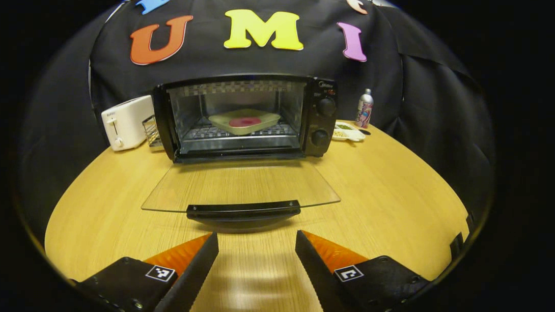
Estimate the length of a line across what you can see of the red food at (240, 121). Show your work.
Actual size ~ 7.1 cm
Edge pixels: (228, 122), (261, 121)
Apparent size = sqrt((261 - 228)**2 + (122 - 121)**2) = 33 px
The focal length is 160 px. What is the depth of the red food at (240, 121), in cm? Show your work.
Distance = focal length * actual size / apparent size = 160 * 7.1 / 33 = 34.4 cm
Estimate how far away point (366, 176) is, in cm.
27.7
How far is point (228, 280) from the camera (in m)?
0.13
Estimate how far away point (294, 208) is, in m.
0.17
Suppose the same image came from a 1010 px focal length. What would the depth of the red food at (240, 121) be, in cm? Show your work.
Distance = focal length * actual size / apparent size = 1010 * 7.1 / 33 = 217.3 cm
